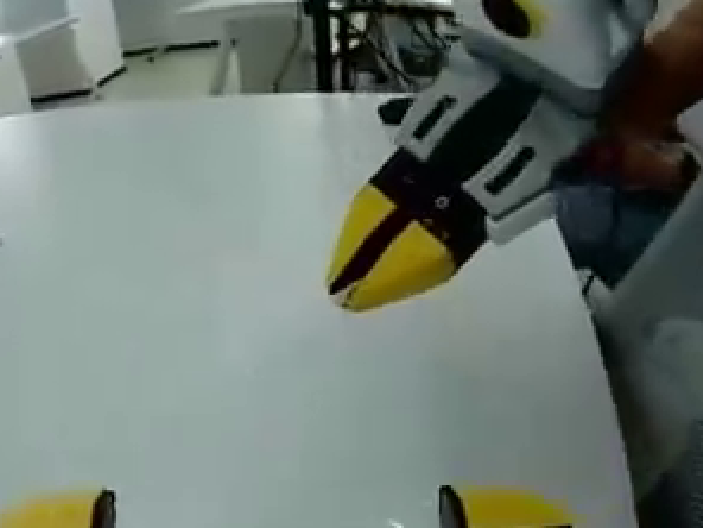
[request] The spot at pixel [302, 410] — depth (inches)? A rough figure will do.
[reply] Around 12 inches
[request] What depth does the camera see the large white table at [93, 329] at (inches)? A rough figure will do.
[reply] Around 14 inches
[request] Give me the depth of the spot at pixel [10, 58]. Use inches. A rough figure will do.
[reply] Around 101 inches
